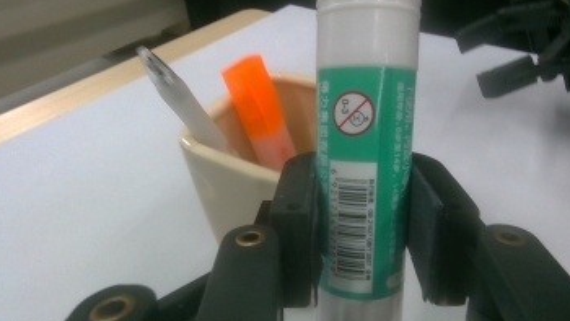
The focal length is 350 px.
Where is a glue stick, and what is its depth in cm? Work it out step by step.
Position in the image: (367, 5)
Edge pixels: (316, 156), (411, 157)
Size in pixels = √((411 - 316)² + (157 - 156)²) = 95 px
Real size ≈ 2.4 cm
Distance from the camera = focal length × real size / size in pixels = 350 × 2.4 / 95 = 8.8 cm
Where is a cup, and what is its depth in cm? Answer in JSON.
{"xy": [235, 183], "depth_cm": 15.5}
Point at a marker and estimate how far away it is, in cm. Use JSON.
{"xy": [173, 90], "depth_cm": 14.6}
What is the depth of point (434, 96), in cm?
38.7
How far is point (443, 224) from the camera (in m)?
0.072
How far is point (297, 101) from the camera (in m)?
0.214
